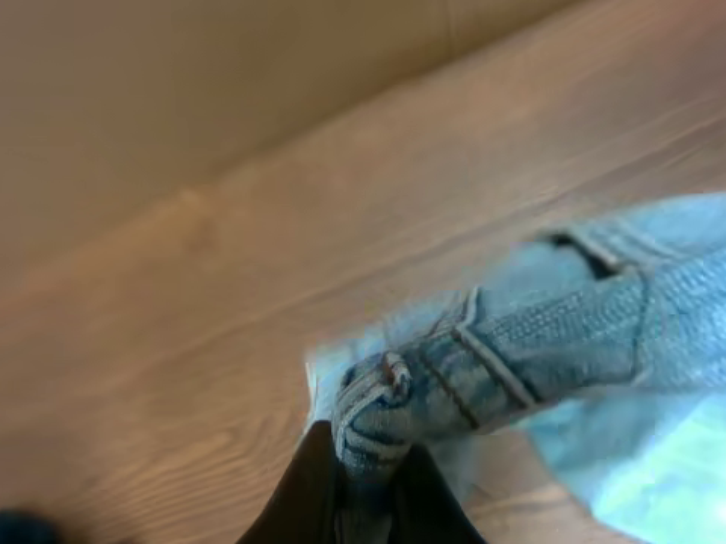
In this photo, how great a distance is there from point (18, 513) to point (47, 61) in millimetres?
434

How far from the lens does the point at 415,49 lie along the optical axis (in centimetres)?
43.6

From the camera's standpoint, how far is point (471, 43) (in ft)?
1.477

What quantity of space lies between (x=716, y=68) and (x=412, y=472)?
482 millimetres

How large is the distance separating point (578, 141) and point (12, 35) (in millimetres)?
420

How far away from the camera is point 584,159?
0.416 metres

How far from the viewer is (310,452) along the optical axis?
78 mm

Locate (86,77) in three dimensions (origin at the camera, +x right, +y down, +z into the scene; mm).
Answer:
(-198, -139, 351)

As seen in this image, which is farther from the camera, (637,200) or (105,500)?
(105,500)

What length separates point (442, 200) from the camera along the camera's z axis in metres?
0.442

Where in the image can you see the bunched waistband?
(486, 363)

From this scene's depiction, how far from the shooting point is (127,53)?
1.129 feet

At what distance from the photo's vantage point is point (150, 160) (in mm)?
463

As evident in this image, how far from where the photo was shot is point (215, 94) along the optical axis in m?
0.410

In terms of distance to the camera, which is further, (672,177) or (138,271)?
(138,271)

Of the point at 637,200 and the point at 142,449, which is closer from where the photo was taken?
the point at 637,200

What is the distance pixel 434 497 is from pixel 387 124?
44.2cm

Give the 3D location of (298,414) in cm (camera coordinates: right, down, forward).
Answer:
(-5.7, 12.7, 43.5)
